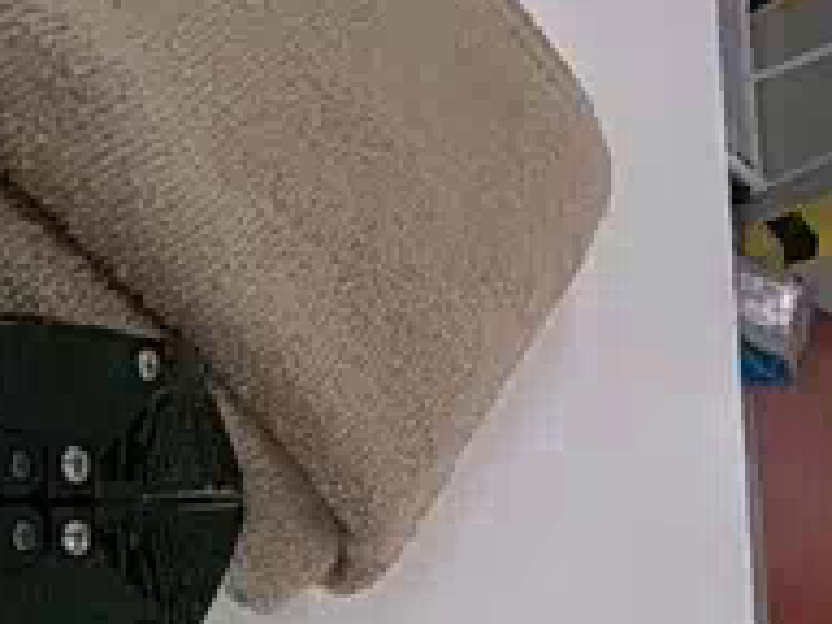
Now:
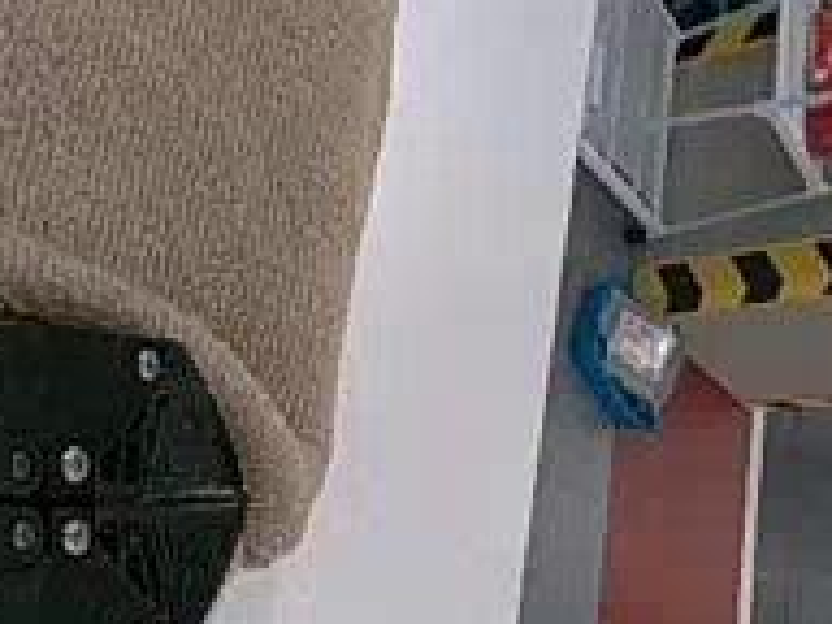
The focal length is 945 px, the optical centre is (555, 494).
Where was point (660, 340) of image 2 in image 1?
[783, 294]
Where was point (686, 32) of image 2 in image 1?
out of view
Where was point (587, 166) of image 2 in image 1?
hidden
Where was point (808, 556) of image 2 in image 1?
out of view
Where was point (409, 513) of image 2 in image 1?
[653, 519]
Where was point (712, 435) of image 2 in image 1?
out of view
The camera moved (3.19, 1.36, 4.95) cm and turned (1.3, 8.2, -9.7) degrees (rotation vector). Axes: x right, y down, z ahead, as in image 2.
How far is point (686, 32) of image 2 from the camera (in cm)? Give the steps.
Same point in image 1: out of view, so can't triangulate
Depth by eye ≈ 230.1 cm
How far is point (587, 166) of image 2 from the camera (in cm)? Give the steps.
Same point in image 1: hidden, so can't triangulate
Depth by eye ≈ 205.2 cm
